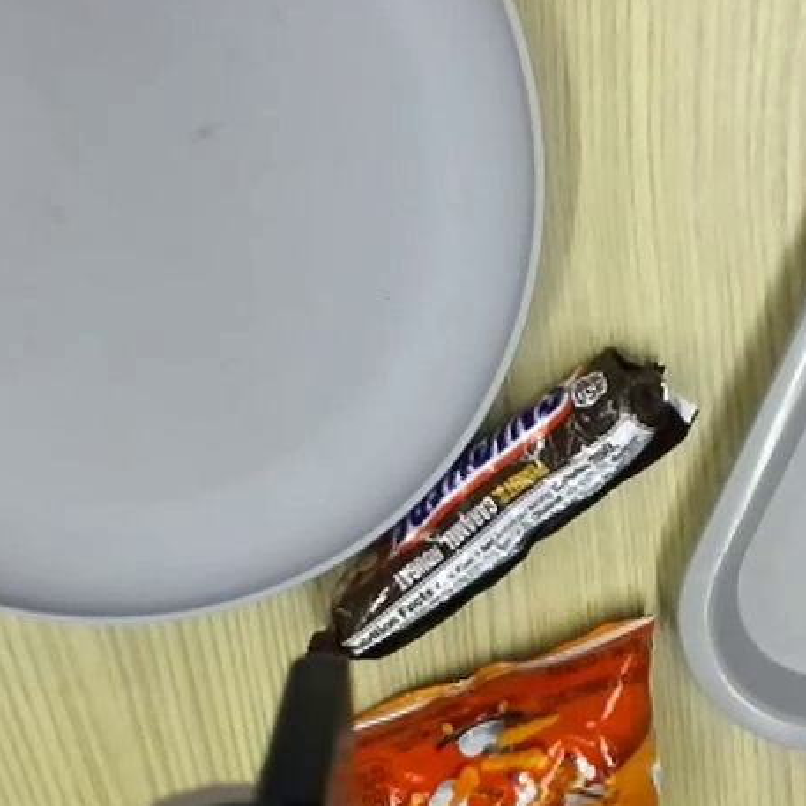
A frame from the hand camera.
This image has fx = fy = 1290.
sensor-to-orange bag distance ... 40.2 centimetres.
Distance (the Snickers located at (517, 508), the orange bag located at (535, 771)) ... 8.5 centimetres.
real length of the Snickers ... 12.5 centimetres.
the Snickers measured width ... 3.4 centimetres.
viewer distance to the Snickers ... 37.9 centimetres.
